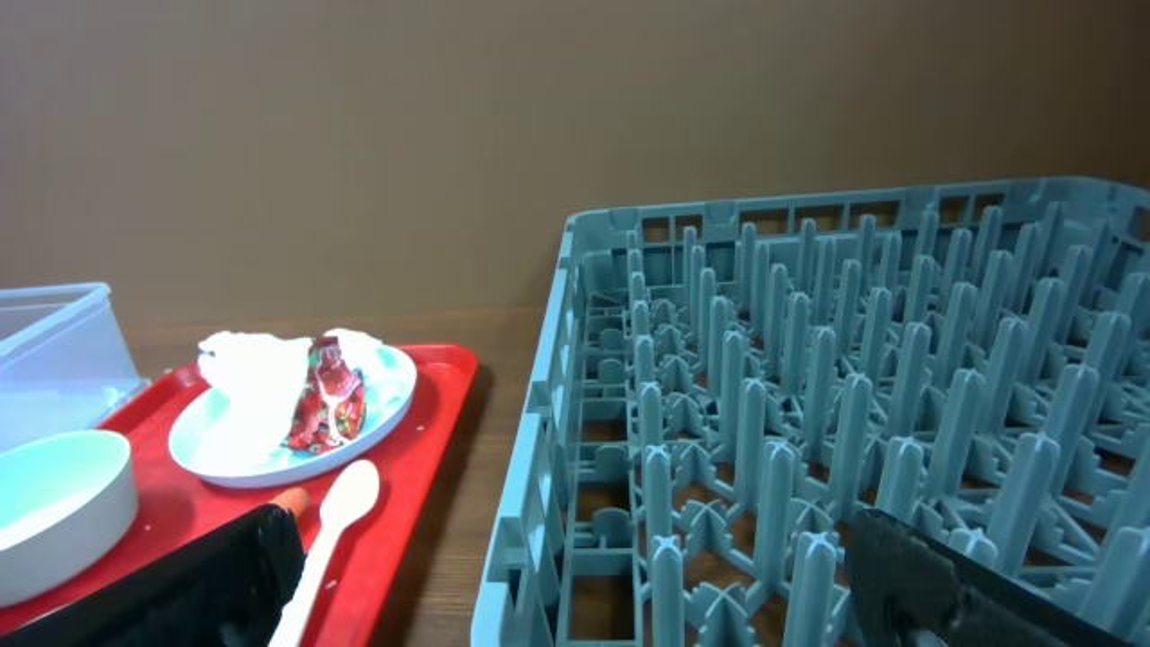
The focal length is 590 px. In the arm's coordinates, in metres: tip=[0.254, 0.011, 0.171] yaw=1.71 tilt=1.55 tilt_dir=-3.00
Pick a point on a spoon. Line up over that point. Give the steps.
Spoon: at (349, 502)
Going straight down, the gripper lands: below the picture
Offset right in the picture ~ -0.155 m
Offset up in the picture ~ 0.207 m
Picture right, in the arm's axes = (cos(yaw), sin(yaw)) = (cos(1.71), sin(1.71)) = (-0.139, 0.990)
Picture up, in the arm's axes = (-sin(yaw), cos(yaw)) = (-0.990, -0.139)
Move = offset right * picture right + offset up * picture up = -0.155 * (-0.139, 0.990) + 0.207 * (-0.990, -0.139) = (-0.183, -0.182) m
New position = tip + move = (0.254, 0.011) + (-0.183, -0.182) = (0.071, -0.171) m
Length of the move = sqrt((-0.183)**2 + (-0.182)**2) = 0.258 m
Already lined up (within 0.02 m)? 0.258 >= 0.02, so no
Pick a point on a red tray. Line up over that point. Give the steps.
Red tray: at (185, 505)
Going straight down, the gripper lands: below the picture
Offset right in the picture ~ -0.276 m
Offset up in the picture ~ 0.224 m
Picture right, in the arm's axes = (cos(yaw), sin(yaw)) = (cos(1.71), sin(1.71)) = (-0.139, 0.990)
Picture up, in the arm's axes = (-sin(yaw), cos(yaw)) = (-0.990, -0.139)
Move = offset right * picture right + offset up * picture up = -0.276 * (-0.139, 0.990) + 0.224 * (-0.990, -0.139) = (-0.183, -0.304) m
New position = tip + move = (0.254, 0.011) + (-0.183, -0.304) = (0.071, -0.293) m
Length of the move = sqrt((-0.183)**2 + (-0.304)**2) = 0.355 m
Already lined up (within 0.02 m)? 0.355 >= 0.02, so no
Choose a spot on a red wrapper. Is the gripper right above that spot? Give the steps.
Red wrapper: at (333, 405)
Going straight down, the gripper lands: below the picture
Offset right in the picture ~ -0.200 m
Offset up in the picture ~ 0.306 m
Picture right, in the arm's axes = (cos(yaw), sin(yaw)) = (cos(1.71), sin(1.71)) = (-0.139, 0.990)
Picture up, in the arm's axes = (-sin(yaw), cos(yaw)) = (-0.990, -0.139)
Move = offset right * picture right + offset up * picture up = -0.200 * (-0.139, 0.990) + 0.306 * (-0.990, -0.139) = (-0.275, -0.241) m
New position = tip + move = (0.254, 0.011) + (-0.275, -0.241) = (-0.021, -0.230) m
Length of the move = sqrt((-0.275)**2 + (-0.241)**2) = 0.366 m
Lined up (within 0.02 m)? 0.366 >= 0.02, so no
